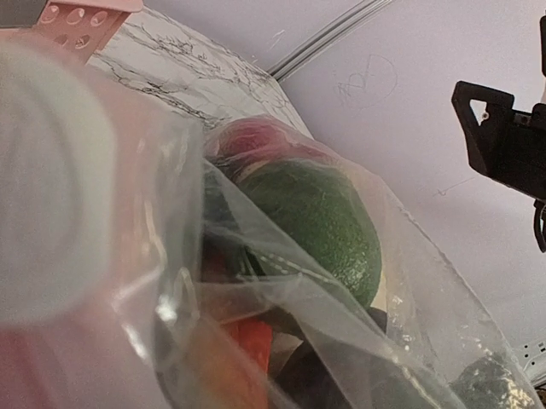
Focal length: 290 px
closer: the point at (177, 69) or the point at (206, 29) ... the point at (177, 69)
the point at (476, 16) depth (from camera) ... 456mm
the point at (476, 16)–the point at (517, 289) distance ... 634mm
